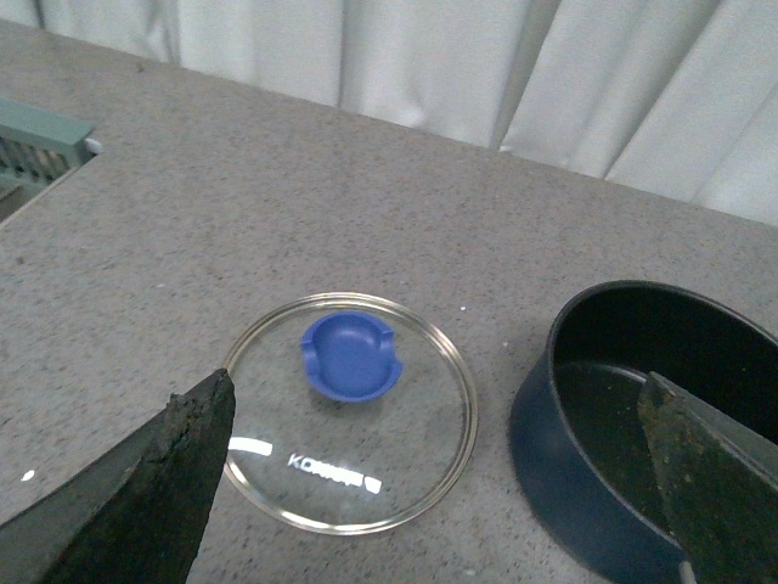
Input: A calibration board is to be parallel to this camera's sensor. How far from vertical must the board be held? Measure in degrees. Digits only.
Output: 46
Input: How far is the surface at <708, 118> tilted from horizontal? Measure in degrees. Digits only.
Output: 84
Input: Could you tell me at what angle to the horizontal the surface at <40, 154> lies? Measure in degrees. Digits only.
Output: 89
